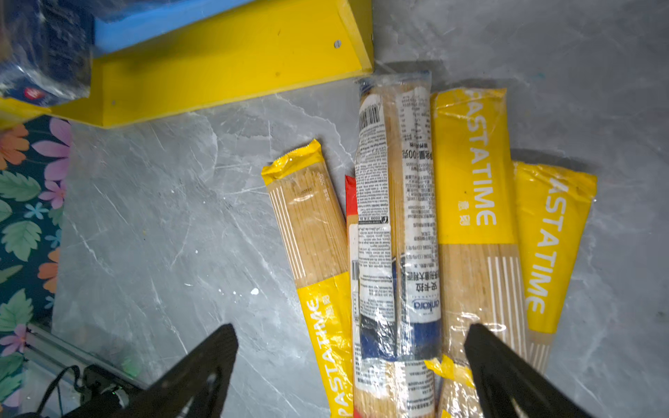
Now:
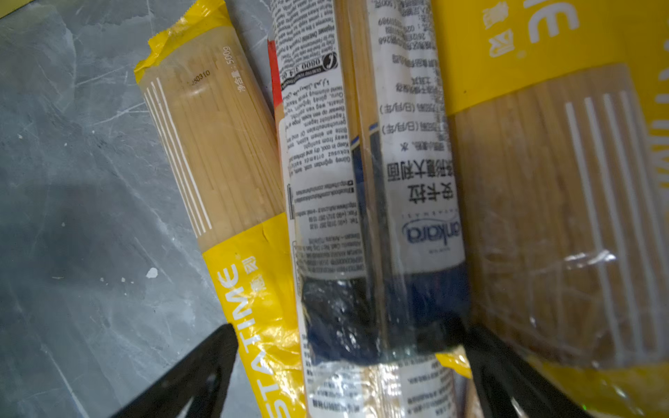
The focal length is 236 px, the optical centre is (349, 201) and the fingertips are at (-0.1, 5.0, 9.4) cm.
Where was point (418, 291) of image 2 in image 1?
[417, 331]
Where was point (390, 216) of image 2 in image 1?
[407, 295]
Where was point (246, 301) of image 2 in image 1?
[322, 319]
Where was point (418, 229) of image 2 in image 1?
[419, 303]
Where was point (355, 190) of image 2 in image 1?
[392, 281]
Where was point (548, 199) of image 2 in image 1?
[478, 297]
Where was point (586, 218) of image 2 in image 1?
[491, 309]
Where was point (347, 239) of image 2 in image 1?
[387, 303]
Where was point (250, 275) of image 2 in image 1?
[325, 305]
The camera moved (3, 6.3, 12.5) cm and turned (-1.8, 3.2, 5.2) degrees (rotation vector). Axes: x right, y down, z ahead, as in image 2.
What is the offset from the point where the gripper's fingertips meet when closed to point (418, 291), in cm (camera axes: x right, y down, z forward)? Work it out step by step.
Match in image 1: (417, 331)
Lens distortion: small, but non-square pixels can throw off triangulation
Depth by eye ≈ 9.2 cm
Right of the camera ≈ 2.7 cm
Down from the camera ≈ 3.3 cm
Offset = (right, down, depth) − fingertips = (2.7, 3.3, 9.2) − (-0.1, 5.0, 9.4) = (2.8, -1.7, -0.2) cm
Is that point where the fingertips would close? maybe
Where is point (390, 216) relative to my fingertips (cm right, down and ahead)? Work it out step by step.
Match in image 1: (407, 295)
Lens distortion: small, but non-square pixels can throw off triangulation
Depth by eye ≈ 9.4 cm
Right of the camera = (x − centre x) × depth ÷ focal length = (390 − 349) × 9.4 ÷ 236 = 1.6 cm
Down from the camera = (y − centre y) × depth ÷ focal length = (216 − 201) × 9.4 ÷ 236 = 0.6 cm
Offset = (right, down, depth) − fingertips = (1.6, 0.6, 9.4) − (-0.1, 5.0, 9.4) = (1.7, -4.4, 0.0) cm
Is that point where the fingertips would close? no
